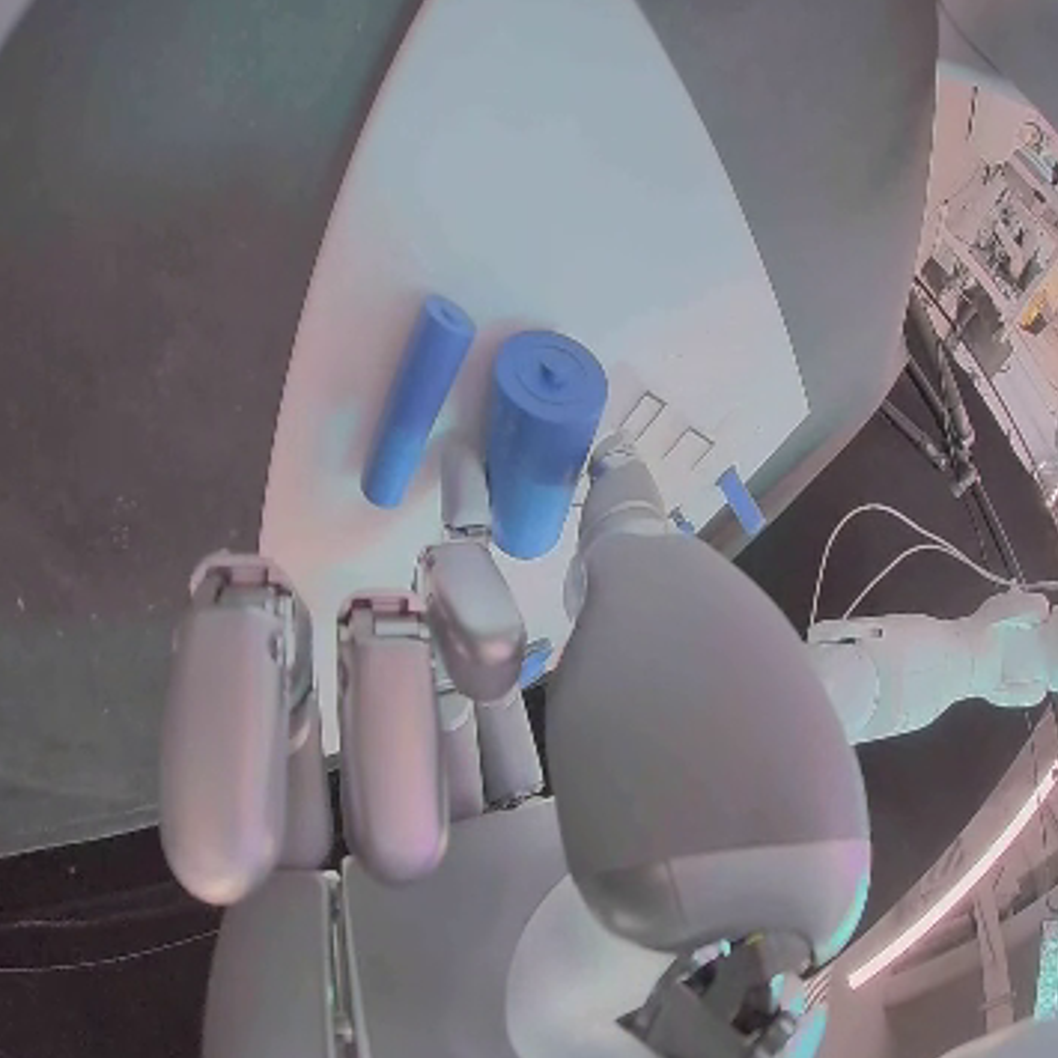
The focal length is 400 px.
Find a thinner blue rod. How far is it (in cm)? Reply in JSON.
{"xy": [415, 397], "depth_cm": 9.2}
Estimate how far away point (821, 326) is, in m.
0.214
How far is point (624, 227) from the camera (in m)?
0.101
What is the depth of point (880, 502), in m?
0.605
